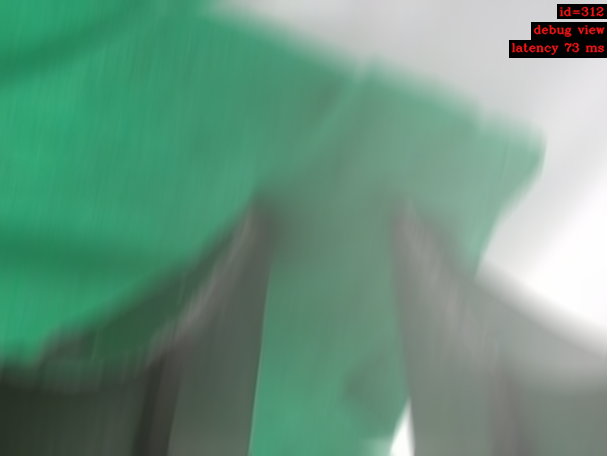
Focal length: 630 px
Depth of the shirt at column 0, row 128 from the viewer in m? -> Looking through the camera, the shirt at column 0, row 128 is about 0.174 metres away.
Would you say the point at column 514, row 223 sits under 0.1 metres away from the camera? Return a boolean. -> false
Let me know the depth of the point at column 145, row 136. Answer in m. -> The camera sees the point at column 145, row 136 at a depth of 0.172 metres.
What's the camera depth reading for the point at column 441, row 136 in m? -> The point at column 441, row 136 appears at a camera distance of 0.163 metres.
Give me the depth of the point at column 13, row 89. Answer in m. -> Looking through the camera, the point at column 13, row 89 is about 0.170 metres away.
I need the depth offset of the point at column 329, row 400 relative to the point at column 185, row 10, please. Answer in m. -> The front-to-back separation from the point at column 185, row 10 back to the point at column 329, row 400 is 0.028 metres.
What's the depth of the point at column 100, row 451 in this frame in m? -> Measured from the camera, the point at column 100, row 451 is 0.064 metres away.
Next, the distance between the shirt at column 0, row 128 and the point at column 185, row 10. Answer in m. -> The estimated distance from the point at column 185, row 10 to the shirt at column 0, row 128 is 0.063 metres.
